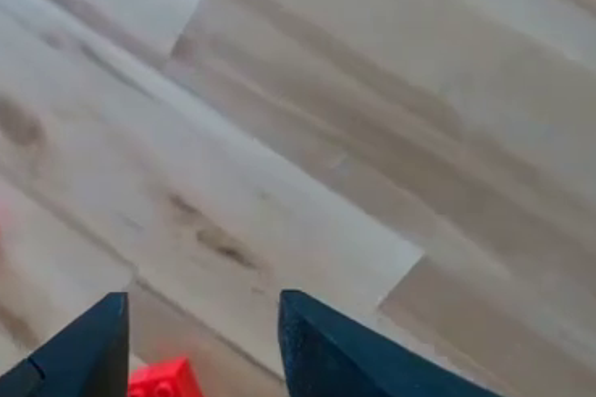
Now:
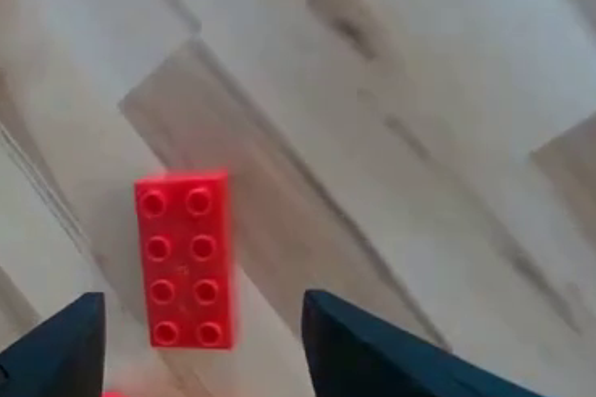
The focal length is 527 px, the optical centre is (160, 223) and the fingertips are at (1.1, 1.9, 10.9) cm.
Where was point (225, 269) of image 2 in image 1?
out of view
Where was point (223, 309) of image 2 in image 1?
out of view
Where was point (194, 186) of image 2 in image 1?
[159, 383]
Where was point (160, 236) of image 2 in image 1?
out of view
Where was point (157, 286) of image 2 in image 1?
out of view
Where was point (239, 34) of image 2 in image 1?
[163, 268]
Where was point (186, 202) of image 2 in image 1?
[156, 395]
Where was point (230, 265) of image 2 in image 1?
out of view
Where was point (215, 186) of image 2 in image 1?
[174, 378]
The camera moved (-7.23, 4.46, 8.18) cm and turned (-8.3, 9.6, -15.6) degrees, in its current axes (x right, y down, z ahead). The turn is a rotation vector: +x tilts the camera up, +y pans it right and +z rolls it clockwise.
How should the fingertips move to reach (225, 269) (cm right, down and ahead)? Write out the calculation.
In image 1: out of view, so can't triangulate
Depth ≈ 18.6 cm
Right of the camera = (x − centre x) × depth / focal length = (225 − 160) × 18.6 / 527 = 2.3 cm
Down from the camera = (y − centre y) × depth / focal length = (269 − 223) × 18.6 / 527 = 1.6 cm
Offset = (right, down, depth) − fingertips = (2.3, 1.6, 18.6) − (1.1, 1.9, 10.9) = (1.2, -0.3, 7.7) cm
Would closing now pinch that exact spot? no
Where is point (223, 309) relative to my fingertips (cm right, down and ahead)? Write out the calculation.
In image 1: out of view, so can't triangulate
Depth ≈ 18.6 cm
Right of the camera = (x − centre x) × depth / focal length = (223 − 160) × 18.6 / 527 = 2.2 cm
Down from the camera = (y − centre y) × depth / focal length = (309 − 223) × 18.6 / 527 = 3.0 cm
Offset = (right, down, depth) − fingertips = (2.2, 3.0, 18.6) − (1.1, 1.9, 10.9) = (1.1, 1.1, 7.7) cm
Would closing now pinch that exact spot? no
